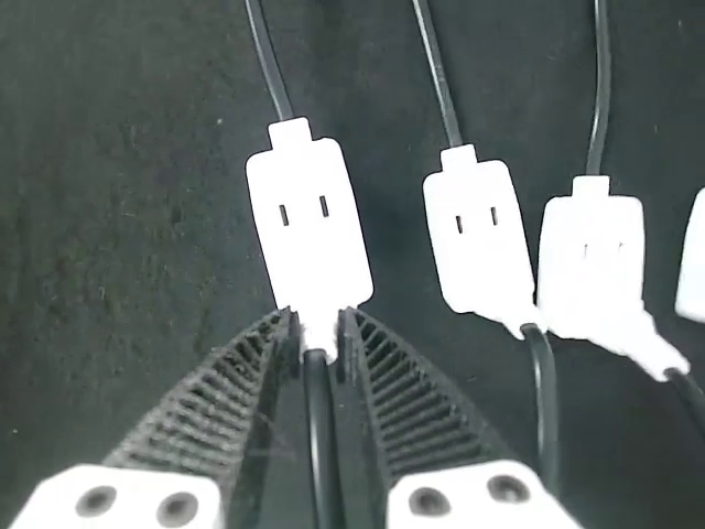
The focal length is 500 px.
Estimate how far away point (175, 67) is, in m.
0.183
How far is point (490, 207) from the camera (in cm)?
16.9
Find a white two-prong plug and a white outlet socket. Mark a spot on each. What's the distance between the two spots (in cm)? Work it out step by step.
White two-prong plug: at (321, 338), depth ~ 13.4 cm
White outlet socket: at (310, 236), depth ~ 14.0 cm
Gap across the image ~ 2.8 cm
Depth gap = 14.0 - 13.4 = 0.6 cm
Straight-line distance = sqrt(gap across the image**2 + depth gap**2) = sqrt(2.8**2 + 0.6**2) = 2.9 cm
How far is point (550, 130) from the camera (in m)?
0.187
